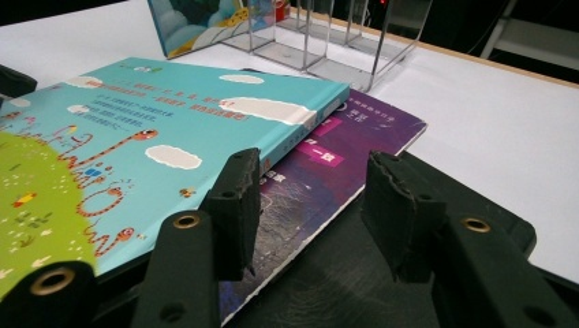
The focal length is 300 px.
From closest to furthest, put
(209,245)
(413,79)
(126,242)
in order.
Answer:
(209,245)
(126,242)
(413,79)

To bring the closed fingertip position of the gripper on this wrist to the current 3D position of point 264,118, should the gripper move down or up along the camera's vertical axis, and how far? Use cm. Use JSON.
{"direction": "up", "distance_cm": 3.3}

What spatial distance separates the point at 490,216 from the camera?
5.84 inches

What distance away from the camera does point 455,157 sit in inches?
9.48

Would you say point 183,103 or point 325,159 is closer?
point 325,159

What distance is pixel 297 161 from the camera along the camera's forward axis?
161 millimetres

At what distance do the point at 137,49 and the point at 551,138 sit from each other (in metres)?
0.45

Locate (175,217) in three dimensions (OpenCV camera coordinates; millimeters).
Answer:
(-27, 13, 72)

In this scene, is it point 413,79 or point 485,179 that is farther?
point 413,79

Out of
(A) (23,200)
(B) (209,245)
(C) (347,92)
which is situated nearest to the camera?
(B) (209,245)

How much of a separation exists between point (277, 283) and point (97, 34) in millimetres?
439

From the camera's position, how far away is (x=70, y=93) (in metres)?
0.25

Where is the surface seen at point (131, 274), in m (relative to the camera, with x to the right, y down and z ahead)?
(-0.035, 0.024, 0.066)

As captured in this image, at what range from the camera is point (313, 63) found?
34.6 centimetres

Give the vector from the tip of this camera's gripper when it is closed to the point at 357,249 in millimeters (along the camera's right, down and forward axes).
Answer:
(22, 32, 20)

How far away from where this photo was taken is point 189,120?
180mm

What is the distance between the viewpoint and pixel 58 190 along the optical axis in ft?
0.44

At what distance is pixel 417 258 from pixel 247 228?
0.04m

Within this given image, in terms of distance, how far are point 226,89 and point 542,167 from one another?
10.12 inches

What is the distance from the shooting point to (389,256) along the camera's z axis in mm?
84

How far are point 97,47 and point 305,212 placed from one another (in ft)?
1.25

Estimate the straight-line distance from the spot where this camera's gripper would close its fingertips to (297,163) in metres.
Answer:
0.05

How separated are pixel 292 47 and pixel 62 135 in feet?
0.94

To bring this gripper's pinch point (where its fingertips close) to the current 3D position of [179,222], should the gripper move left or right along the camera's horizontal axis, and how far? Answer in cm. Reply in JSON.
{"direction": "left", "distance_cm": 3.5}

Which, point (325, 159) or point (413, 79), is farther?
point (413, 79)

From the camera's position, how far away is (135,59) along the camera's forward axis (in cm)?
31.7

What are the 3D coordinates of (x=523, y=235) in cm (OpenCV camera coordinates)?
(11.2, 3.4, 14.0)
